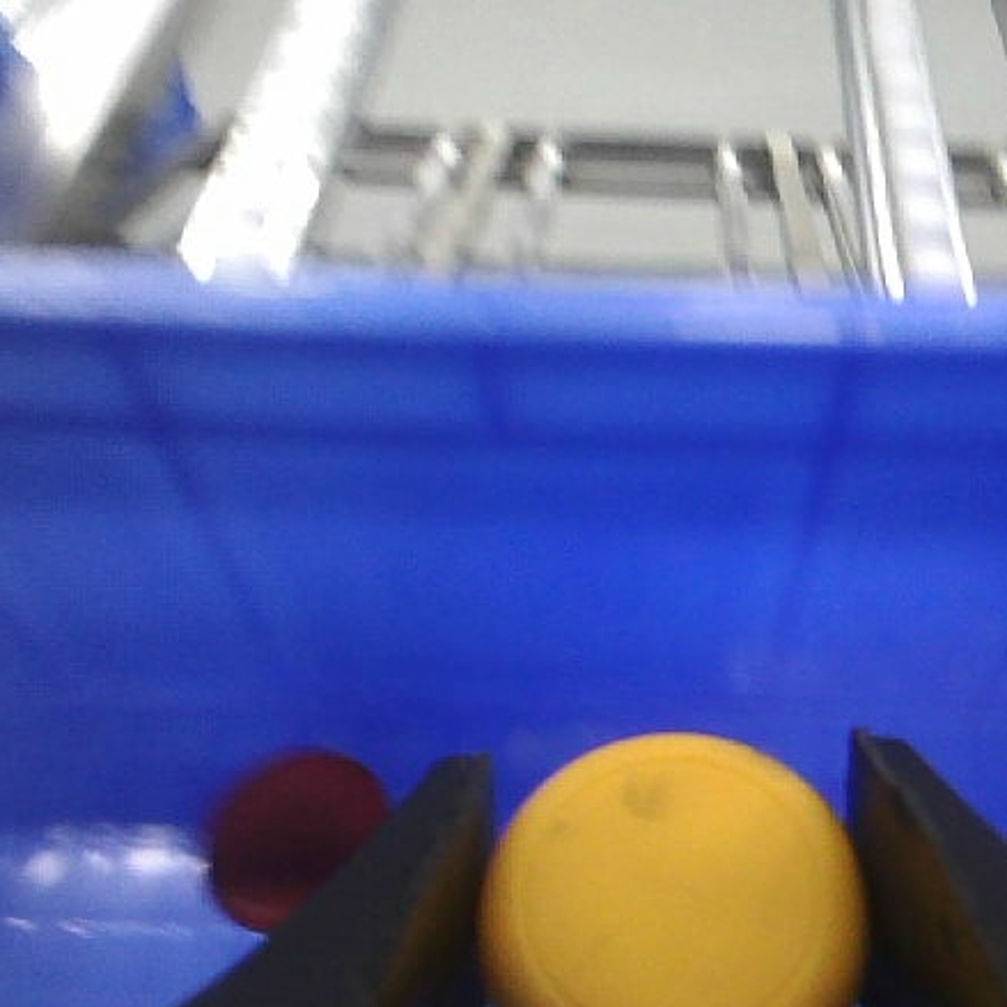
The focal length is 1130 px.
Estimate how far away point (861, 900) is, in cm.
10.4
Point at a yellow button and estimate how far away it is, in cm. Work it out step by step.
Position in the image: (673, 895)
Edge pixels: (482, 917), (863, 917)
Size in pixels = 863 - 482 = 381 px
True size ≈ 3.5 cm
Depth = focal length × true size / size in pixels = 1130 × 3.5 / 381 = 10.4 cm
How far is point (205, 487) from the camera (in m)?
0.25
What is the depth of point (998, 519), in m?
0.26
